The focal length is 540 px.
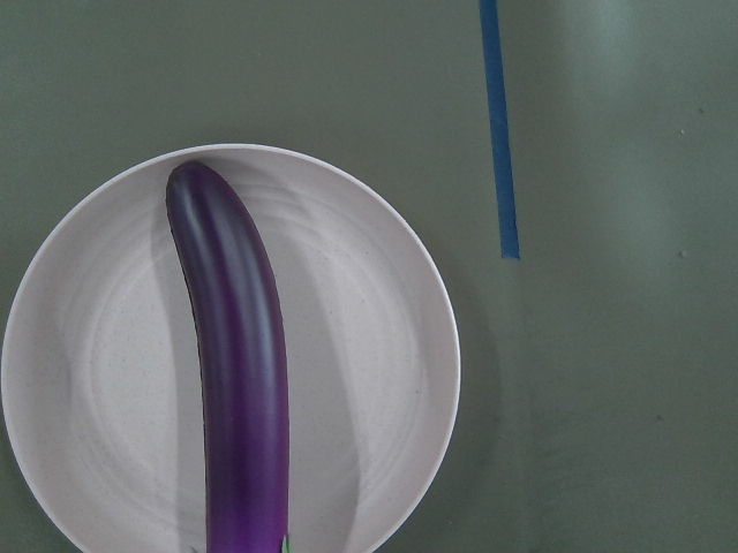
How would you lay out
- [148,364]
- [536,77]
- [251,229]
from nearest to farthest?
[251,229], [148,364], [536,77]

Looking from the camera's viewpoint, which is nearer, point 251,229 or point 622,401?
point 251,229

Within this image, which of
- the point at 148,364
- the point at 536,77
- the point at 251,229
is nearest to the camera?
the point at 251,229

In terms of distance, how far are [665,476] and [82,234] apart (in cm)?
34.0

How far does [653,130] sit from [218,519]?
0.312 metres

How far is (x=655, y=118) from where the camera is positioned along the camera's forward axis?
0.313 meters

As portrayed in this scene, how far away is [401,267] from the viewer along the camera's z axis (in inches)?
11.33

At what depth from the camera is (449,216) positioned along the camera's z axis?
0.305m

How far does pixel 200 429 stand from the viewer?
0.288m

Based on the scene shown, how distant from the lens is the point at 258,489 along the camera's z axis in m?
0.241

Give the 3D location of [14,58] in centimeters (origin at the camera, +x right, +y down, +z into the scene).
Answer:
(-20.1, -12.6, 30.2)

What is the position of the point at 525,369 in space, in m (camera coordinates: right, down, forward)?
(0.087, 0.050, 0.300)

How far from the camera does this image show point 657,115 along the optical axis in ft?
1.026

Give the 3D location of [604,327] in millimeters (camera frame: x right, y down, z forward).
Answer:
(133, 27, 303)

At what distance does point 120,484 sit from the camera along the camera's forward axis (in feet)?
0.921

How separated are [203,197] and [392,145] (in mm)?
110

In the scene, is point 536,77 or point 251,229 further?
point 536,77

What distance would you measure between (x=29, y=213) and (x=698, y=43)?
0.398 meters

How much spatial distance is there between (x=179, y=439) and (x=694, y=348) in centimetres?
29.1

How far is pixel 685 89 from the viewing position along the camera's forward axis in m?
0.314

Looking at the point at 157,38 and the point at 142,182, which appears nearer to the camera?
the point at 142,182

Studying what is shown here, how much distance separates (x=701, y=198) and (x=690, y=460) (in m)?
0.149

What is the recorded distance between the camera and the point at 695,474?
30.0cm
